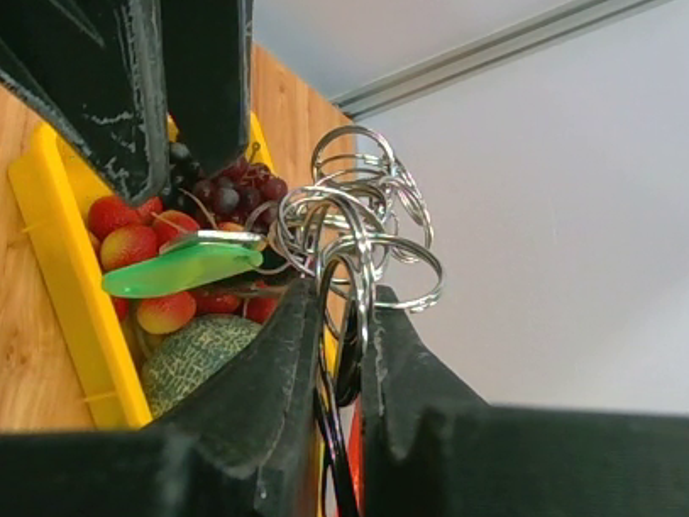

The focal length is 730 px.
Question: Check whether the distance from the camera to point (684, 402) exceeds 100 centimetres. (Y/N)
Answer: N

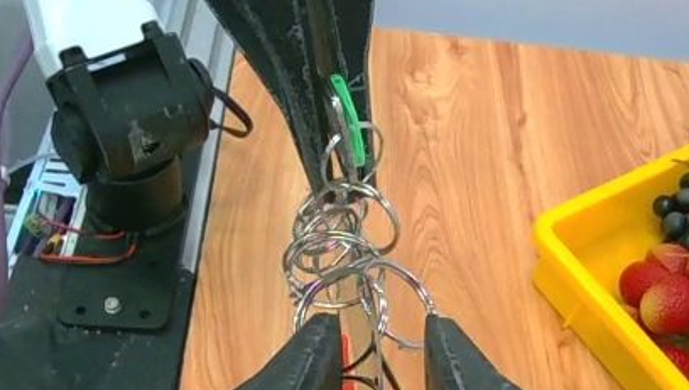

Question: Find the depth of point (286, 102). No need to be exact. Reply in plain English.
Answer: In camera coordinates, point (286, 102) has a depth of 20 centimetres.

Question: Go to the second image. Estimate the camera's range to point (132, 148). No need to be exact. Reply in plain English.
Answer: Point (132, 148) is at a depth of 42 centimetres.

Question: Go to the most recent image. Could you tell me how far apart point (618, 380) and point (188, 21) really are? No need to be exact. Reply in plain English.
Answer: The direct distance between point (618, 380) and point (188, 21) works out to 48 centimetres.

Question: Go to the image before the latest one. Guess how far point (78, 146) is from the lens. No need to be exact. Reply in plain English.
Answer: The distance between the lens and point (78, 146) is 17 centimetres.

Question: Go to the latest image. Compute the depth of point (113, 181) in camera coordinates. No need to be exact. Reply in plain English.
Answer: Point (113, 181) lies at roughly 43 centimetres from the camera.

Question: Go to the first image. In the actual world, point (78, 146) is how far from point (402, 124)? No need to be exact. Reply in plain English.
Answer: The direct distance between point (78, 146) and point (402, 124) works out to 82 centimetres.

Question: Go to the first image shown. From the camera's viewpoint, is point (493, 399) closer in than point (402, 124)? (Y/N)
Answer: Y

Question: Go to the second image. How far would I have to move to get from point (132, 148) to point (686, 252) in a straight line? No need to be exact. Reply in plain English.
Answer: In the real scene, point (132, 148) and point (686, 252) are separated by 39 centimetres, point to point.

